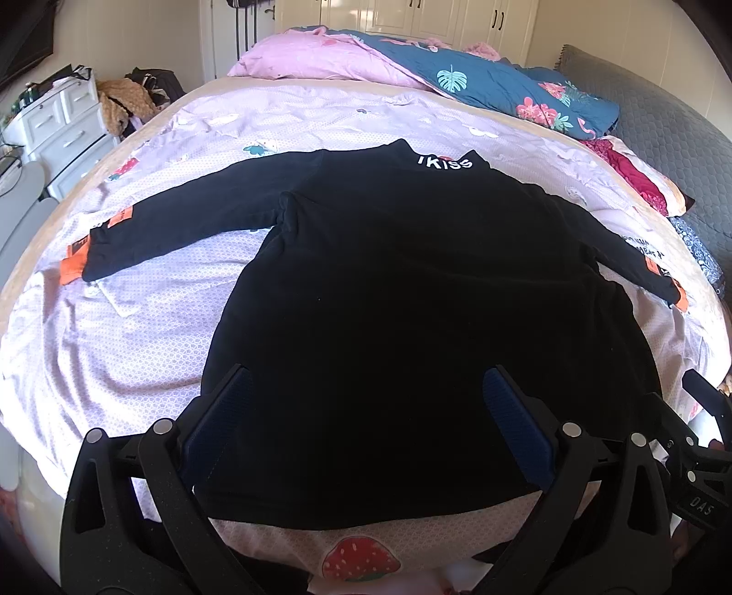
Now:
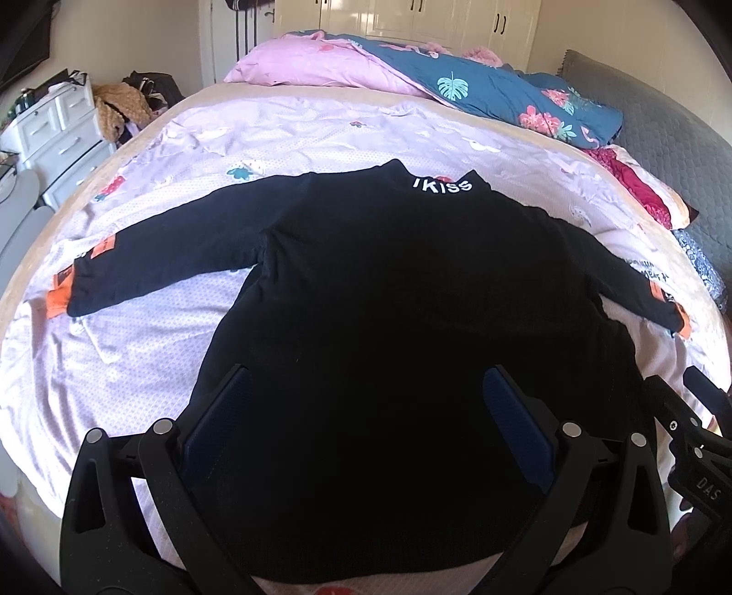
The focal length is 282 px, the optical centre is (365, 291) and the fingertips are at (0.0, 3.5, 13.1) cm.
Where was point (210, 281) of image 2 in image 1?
[231, 239]
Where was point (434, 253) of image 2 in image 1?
[440, 217]
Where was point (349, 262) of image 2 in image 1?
[363, 223]
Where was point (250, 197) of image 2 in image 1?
[266, 169]
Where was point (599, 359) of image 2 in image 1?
[598, 315]
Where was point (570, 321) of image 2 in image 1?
[569, 284]
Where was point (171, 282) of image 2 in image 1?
[193, 241]
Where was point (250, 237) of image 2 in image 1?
[270, 200]
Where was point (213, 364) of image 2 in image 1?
[235, 309]
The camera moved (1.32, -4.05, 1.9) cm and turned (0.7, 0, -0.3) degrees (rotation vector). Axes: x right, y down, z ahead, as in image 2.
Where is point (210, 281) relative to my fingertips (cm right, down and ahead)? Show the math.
Match in image 1: (231, 239)
Lens distortion: too large to triangulate
Depth ≈ 24.2 cm
Right of the camera ≈ -14.9 cm
Down from the camera ≈ -1.0 cm
From the fingertips = (right, down, depth) - fingertips = (-14.9, -1.0, 24.2) - (0.0, 3.5, 13.1) = (-14.9, -4.5, 11.1) cm
Would the fingertips close on that exact spot? no
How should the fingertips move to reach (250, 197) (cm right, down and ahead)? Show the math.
Match in image 1: (266, 169)
Lens distortion: too large to triangulate
Depth ≈ 30.4 cm
Right of the camera ≈ -13.8 cm
Down from the camera ≈ -11.3 cm
From the fingertips = (right, down, depth) - fingertips = (-13.8, -11.3, 30.4) - (0.0, 3.5, 13.1) = (-13.8, -14.8, 17.3) cm
Would the fingertips close on that exact spot? no
